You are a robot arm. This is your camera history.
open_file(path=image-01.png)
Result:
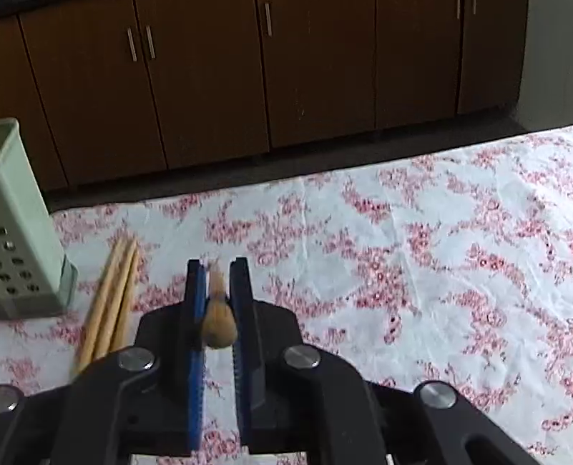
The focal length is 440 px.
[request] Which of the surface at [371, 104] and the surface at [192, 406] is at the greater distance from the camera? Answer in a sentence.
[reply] Of the surface at [371, 104] and the surface at [192, 406], the one sitting further away is the surface at [371, 104].
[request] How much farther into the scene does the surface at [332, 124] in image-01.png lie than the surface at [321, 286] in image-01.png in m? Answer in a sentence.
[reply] The depth gap between the surface at [321, 286] in image-01.png and the farther surface at [332, 124] in image-01.png is 1.24 m.
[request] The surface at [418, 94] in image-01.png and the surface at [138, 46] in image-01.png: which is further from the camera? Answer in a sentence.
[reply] Between the surface at [138, 46] in image-01.png and the surface at [418, 94] in image-01.png, the one that lies farther from the camera is the surface at [418, 94] in image-01.png.
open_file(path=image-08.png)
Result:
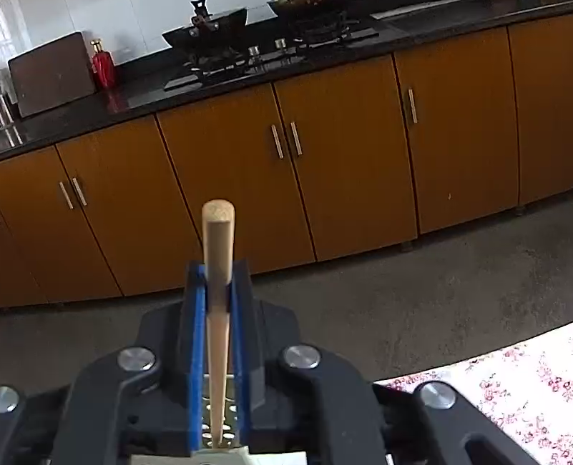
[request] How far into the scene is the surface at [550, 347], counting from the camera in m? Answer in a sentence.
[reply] Looking through the camera, the surface at [550, 347] is about 0.38 m away.
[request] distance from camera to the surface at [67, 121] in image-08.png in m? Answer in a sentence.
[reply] The surface at [67, 121] in image-08.png appears at a camera distance of 1.40 m.
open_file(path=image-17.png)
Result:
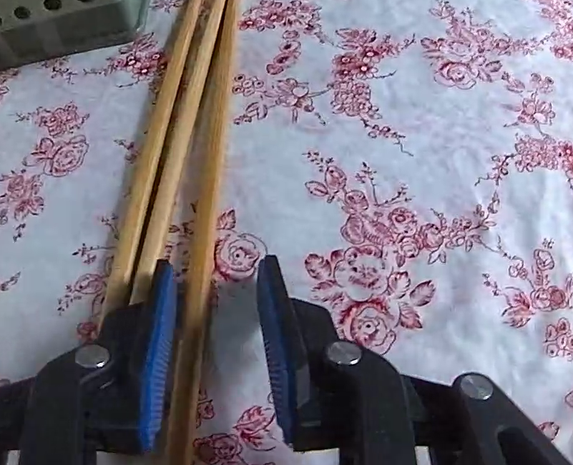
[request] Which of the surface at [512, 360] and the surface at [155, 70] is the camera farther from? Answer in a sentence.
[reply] As for the surface at [512, 360] and the surface at [155, 70], the farther away is the surface at [155, 70].
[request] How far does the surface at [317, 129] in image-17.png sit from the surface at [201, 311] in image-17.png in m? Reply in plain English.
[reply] Straight-line distance, the surface at [201, 311] in image-17.png to the surface at [317, 129] in image-17.png: 0.08 m.
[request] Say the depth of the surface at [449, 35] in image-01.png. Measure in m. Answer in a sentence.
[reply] Along the camera's viewing axis, the surface at [449, 35] in image-01.png is 1.43 m out.
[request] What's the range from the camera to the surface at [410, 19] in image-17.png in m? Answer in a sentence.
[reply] The surface at [410, 19] in image-17.png lies at roughly 0.19 m from the camera.
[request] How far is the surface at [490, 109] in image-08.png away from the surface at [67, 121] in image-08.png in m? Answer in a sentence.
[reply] distance from the surface at [490, 109] in image-08.png to the surface at [67, 121] in image-08.png is roughly 1.46 m
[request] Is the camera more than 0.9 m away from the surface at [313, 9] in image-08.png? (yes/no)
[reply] Yes
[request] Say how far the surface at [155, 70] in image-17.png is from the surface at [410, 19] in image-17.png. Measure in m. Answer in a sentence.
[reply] The real-world distance between the surface at [155, 70] in image-17.png and the surface at [410, 19] in image-17.png is approximately 0.13 m.
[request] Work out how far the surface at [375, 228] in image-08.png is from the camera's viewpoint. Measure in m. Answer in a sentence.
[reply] From where the picture was taken, the surface at [375, 228] in image-08.png is about 1.50 m away.
